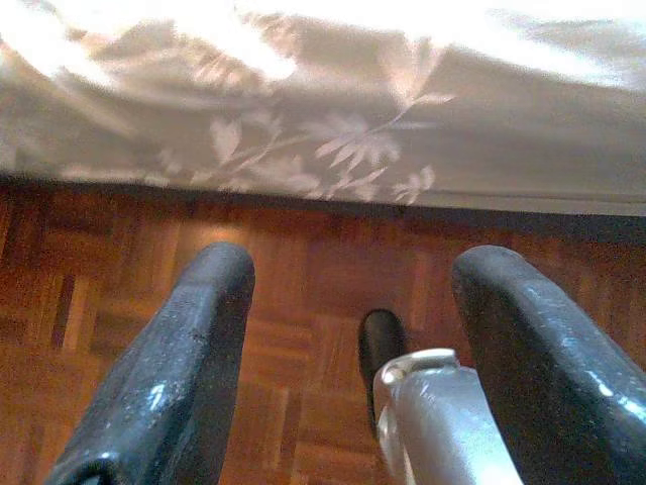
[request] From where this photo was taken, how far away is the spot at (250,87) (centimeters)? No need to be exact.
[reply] about 29 cm
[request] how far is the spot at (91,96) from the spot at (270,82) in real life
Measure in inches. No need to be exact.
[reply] about 6 in
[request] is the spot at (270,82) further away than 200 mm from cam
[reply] yes
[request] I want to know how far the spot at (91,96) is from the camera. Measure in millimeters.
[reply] about 322 mm
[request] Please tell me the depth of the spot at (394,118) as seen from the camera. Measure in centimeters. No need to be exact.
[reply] about 29 cm
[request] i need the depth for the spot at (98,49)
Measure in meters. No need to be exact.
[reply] about 0.30 m
